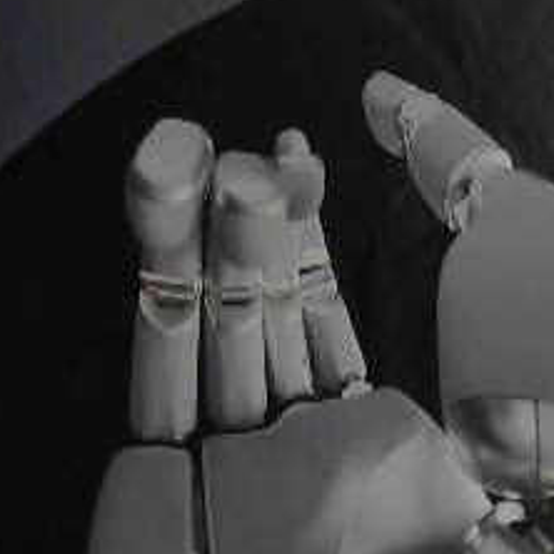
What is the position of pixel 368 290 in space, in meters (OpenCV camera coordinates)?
(0.159, 0.021, 0.583)

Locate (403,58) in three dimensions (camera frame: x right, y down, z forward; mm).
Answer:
(285, -413, 679)

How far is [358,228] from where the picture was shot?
58.8 centimetres

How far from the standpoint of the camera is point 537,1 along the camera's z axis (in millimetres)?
1118

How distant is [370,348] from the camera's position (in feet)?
1.88

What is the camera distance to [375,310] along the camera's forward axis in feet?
1.92

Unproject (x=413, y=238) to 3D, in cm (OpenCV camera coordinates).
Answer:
(27.0, -5.9, 63.3)

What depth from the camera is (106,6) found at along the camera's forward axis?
0.18 m

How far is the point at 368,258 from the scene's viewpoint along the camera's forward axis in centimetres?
59.0

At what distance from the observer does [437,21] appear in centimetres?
74.5

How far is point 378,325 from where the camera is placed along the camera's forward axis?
583 millimetres

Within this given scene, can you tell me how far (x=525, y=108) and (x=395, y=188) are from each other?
2.636ft

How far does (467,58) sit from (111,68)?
3.127 ft

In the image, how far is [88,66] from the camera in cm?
22.1
